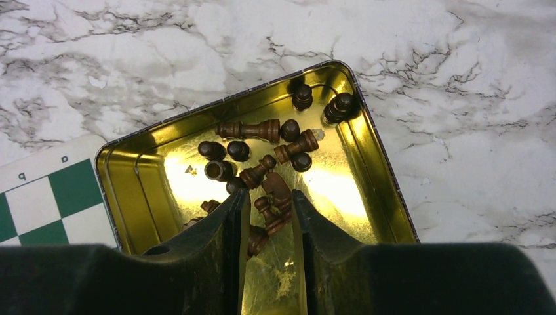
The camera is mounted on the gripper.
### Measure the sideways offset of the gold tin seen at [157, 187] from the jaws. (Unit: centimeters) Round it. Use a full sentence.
Lining my fingers up with the gold tin seen at [157, 187] takes a sideways move of 9 centimeters left.

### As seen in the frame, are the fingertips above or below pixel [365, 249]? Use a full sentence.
The fingertips appear above pixel [365, 249] in the frame.

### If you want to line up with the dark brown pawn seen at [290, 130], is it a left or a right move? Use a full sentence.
From the hand's current position, the dark brown pawn seen at [290, 130] is to the right.

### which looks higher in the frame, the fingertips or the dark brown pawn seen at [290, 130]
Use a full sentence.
In the frame, the dark brown pawn seen at [290, 130] appears higher than the fingertips.

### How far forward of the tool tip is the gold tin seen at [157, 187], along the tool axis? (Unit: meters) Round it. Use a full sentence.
Moving straight along its axis, the tool tip reaches the level of the gold tin seen at [157, 187] after 0.04 meters.

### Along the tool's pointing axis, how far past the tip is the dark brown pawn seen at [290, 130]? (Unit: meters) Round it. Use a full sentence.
The approach-axis offset between the TCP and the dark brown pawn seen at [290, 130] is 0.06 meters.

